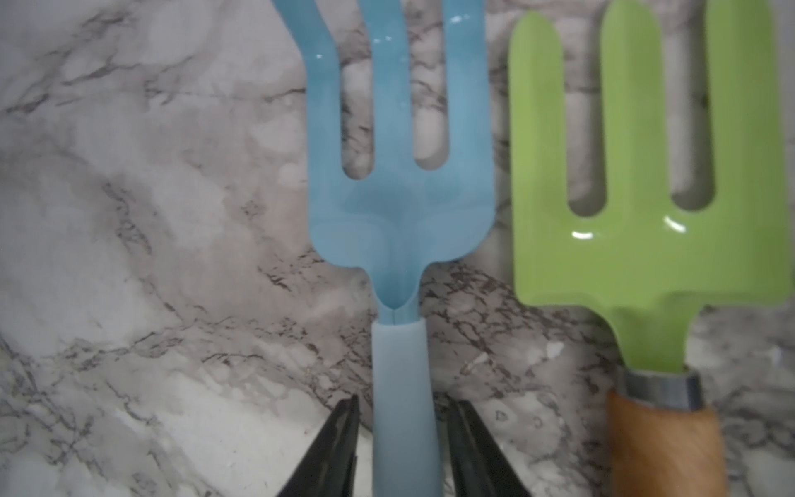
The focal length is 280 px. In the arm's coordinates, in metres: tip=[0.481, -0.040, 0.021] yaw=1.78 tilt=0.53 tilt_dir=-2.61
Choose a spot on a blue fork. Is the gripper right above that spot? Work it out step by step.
Blue fork: pixel (407, 218)
Where the gripper would land: (401, 410)
Gap right in the picture: about 0.003 m
Gap up in the picture: about 0.062 m
Picture right, in the arm's axes = (cos(yaw), sin(yaw)) = (cos(1.78), sin(1.78)) = (-0.208, 0.978)
Picture up, in the arm's axes = (-sin(yaw), cos(yaw)) = (-0.978, -0.208)
Move = gap right * picture right + gap up * picture up = 0.003 * (-0.208, 0.978) + 0.062 * (-0.978, -0.208) = (-0.061, -0.010) m
New position = tip + move = (0.481, -0.040) + (-0.061, -0.010) = (0.420, -0.050) m
Distance to move = sqrt((-0.061)^2 + (-0.010)^2) = 0.062 m
Lined up (within 0.02 m)? 0.062 >= 0.02, so no
